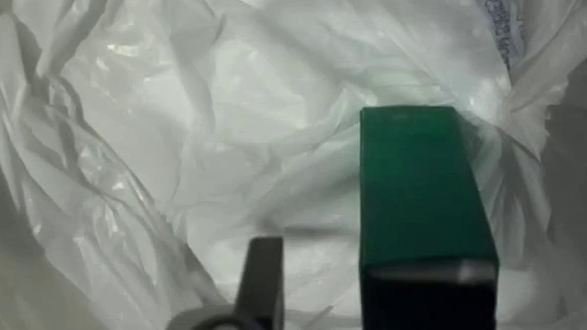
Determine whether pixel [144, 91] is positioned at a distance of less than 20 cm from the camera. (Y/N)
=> N.
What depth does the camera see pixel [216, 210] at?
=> About 29.6 cm.
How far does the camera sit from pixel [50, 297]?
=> About 28.3 cm.
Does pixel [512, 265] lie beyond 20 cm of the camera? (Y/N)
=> Y.
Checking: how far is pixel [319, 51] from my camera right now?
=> About 26.8 cm.
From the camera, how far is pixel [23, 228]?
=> About 27.9 cm.
